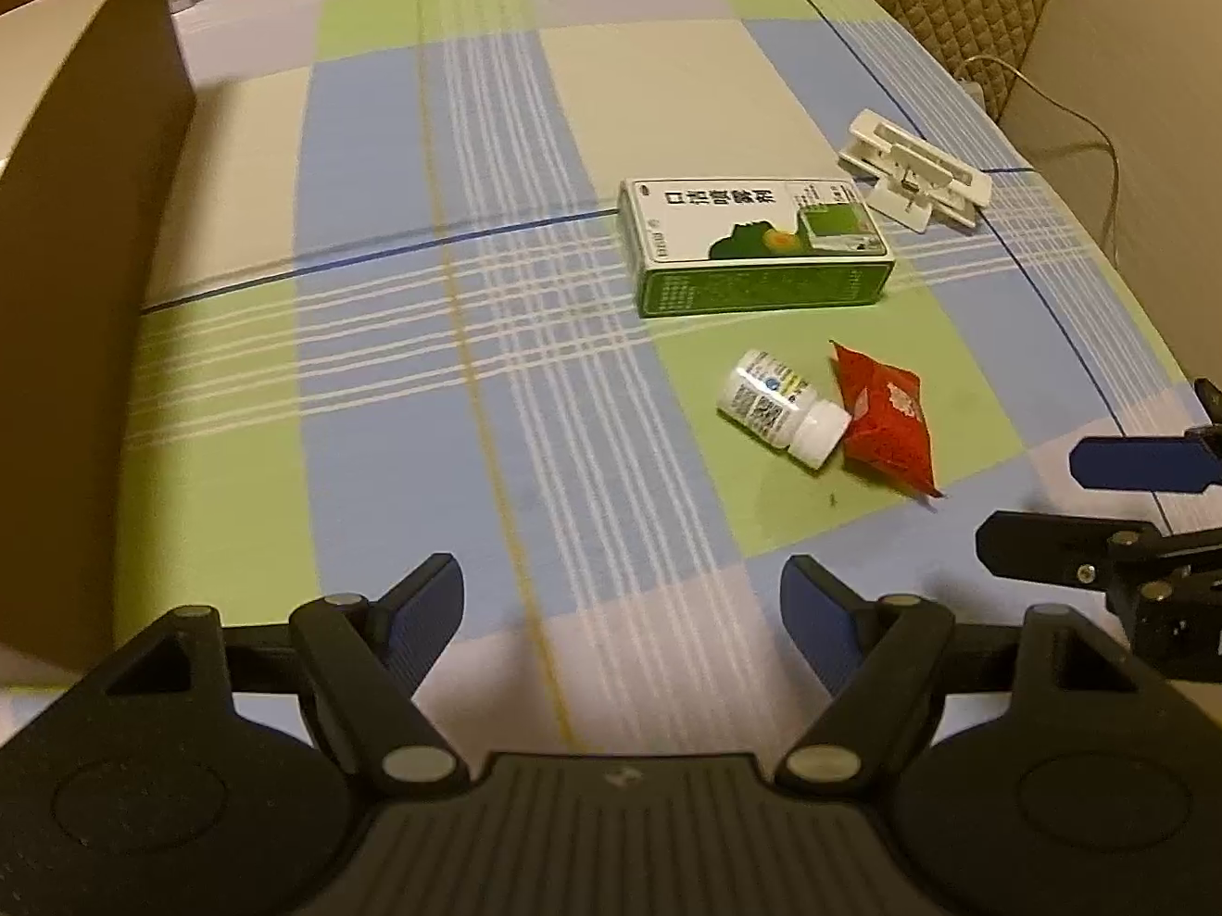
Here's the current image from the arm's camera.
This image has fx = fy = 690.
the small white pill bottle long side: 5 centimetres
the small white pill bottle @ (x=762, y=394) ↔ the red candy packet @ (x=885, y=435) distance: 5 centimetres
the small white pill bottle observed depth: 24 centimetres
